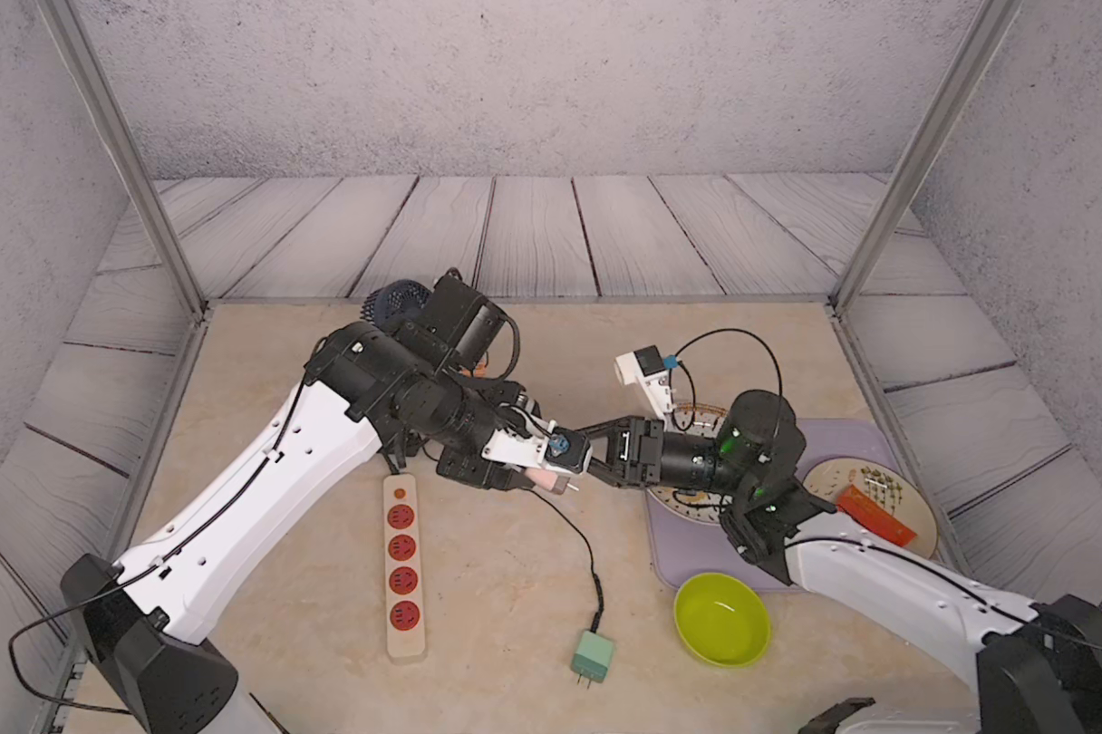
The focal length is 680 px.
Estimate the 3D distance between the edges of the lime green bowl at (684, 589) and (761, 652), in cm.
11.5
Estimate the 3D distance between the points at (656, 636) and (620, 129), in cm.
70.4
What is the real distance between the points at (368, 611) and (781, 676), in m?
0.514
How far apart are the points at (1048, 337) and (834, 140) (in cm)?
39.6
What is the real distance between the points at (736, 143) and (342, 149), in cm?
59.8
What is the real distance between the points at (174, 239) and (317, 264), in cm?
23.6
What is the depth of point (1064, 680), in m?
0.473
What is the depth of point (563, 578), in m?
0.905
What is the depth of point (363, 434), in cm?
47.4
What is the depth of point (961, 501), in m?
0.977
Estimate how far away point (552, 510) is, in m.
0.939
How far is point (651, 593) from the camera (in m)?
0.890
